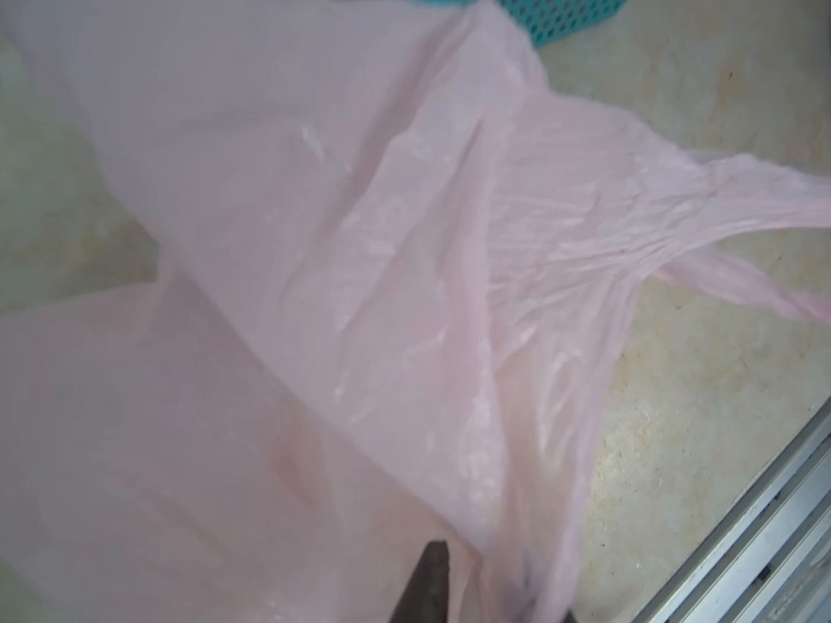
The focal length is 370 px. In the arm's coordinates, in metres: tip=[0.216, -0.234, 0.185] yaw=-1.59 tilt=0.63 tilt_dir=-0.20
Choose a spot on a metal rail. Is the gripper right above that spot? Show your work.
Metal rail: pixel (784, 537)
Where the gripper would land: (437, 455)
Offset right in the image ≈ 0.274 m
Offset up in the image ≈ -0.064 m
Image right, in the arm's axes = (cos(yaw), sin(yaw)) = (cos(-1.59), sin(-1.59)) = (-0.019, -1.000)
Image up, in the arm's axes = (-sin(yaw), cos(yaw)) = (1.000, -0.019)
Move = offset right · image right + offset up · image up = 0.274 · (-0.019, -1.000) + (-0.064) · (1.000, -0.019) = (-0.069, -0.273) m
Goal = tip + move = (0.216, -0.234) + (-0.069, -0.273) = (0.147, -0.507) m
Distance to move = √((-0.069)² + (-0.273)²) = 0.282 m
Lined up (within 0.02 m)? 0.282 ≥ 0.02, so no
